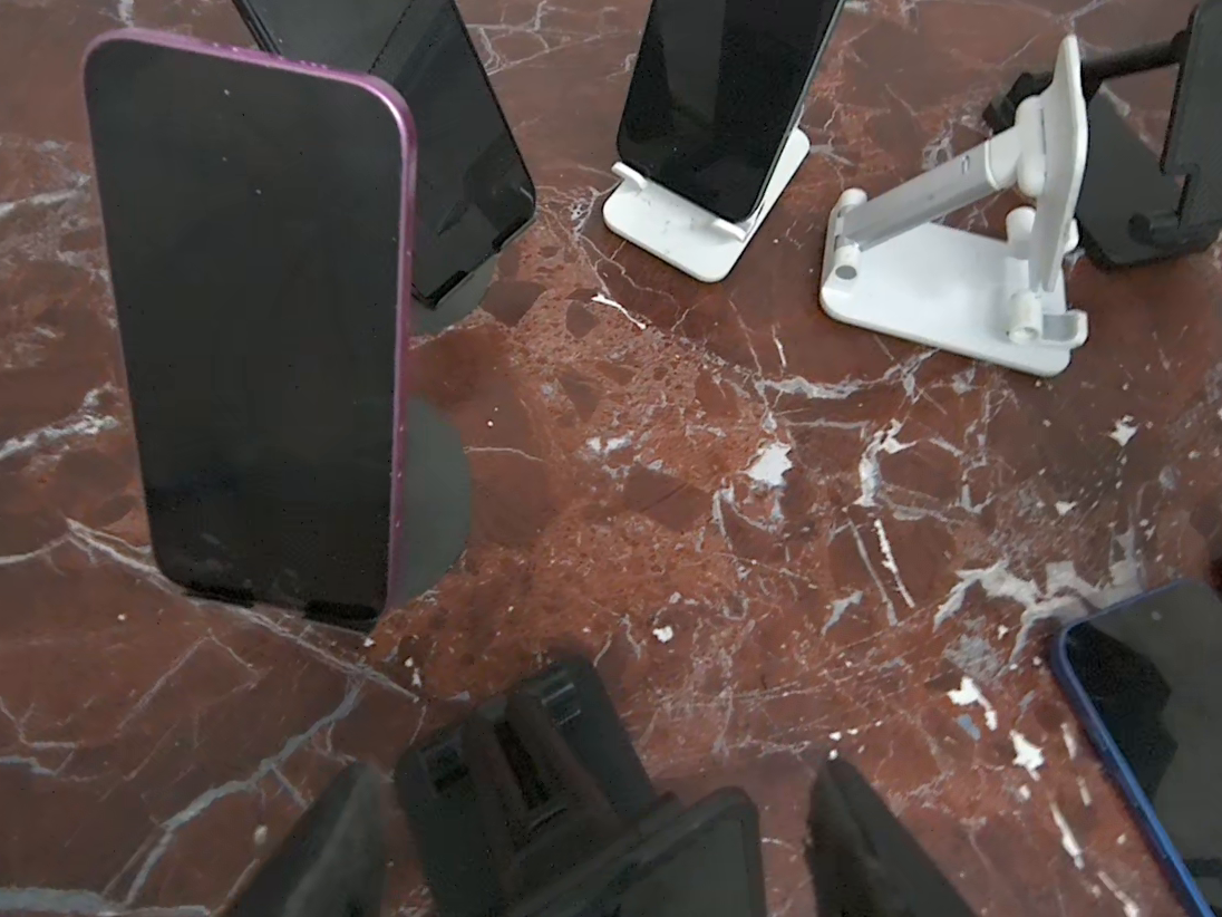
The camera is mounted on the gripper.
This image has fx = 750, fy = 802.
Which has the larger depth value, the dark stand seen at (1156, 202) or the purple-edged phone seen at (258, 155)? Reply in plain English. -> Ranking the dark stand seen at (1156, 202) and the purple-edged phone seen at (258, 155) by depth, the farther comes out as the dark stand.
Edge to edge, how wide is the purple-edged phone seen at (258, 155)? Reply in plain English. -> To fit around the purple-edged phone seen at (258, 155), the fingers should spread 7.2 centimeters.
